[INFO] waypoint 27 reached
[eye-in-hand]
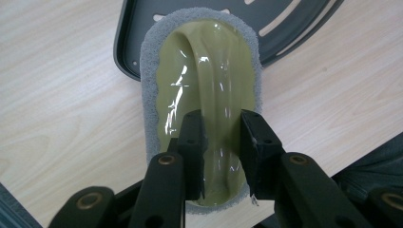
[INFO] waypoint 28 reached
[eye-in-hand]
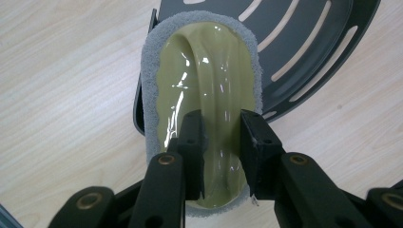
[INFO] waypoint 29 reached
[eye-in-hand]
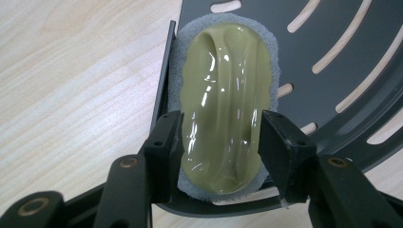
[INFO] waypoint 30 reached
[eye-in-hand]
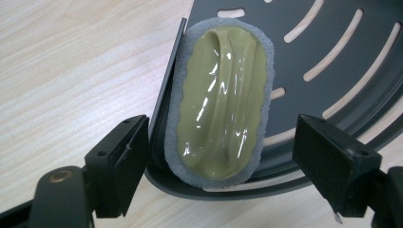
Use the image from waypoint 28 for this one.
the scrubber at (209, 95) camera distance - 96 mm
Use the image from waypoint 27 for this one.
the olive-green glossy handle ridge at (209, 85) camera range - 95 mm
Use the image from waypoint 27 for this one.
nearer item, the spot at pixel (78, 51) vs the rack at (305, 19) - The spot at pixel (78, 51)
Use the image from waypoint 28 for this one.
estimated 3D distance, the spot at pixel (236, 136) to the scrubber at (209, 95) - 25 mm
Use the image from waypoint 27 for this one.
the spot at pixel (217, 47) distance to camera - 95 mm
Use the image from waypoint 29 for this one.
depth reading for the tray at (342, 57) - 176 mm
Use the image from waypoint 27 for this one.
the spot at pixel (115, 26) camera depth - 222 mm
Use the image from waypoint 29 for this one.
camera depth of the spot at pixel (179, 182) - 150 mm
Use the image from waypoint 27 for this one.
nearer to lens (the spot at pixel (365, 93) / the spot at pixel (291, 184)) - The spot at pixel (291, 184)
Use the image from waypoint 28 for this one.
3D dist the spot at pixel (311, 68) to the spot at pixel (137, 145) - 233 mm
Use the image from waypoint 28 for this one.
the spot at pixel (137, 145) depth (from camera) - 244 mm
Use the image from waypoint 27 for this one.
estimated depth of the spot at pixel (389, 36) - 282 mm
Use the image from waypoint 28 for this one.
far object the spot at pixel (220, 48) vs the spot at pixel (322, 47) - The spot at pixel (322, 47)
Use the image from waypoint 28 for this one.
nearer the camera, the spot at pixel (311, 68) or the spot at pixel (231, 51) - The spot at pixel (231, 51)
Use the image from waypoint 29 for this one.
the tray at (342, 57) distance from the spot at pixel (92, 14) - 210 mm
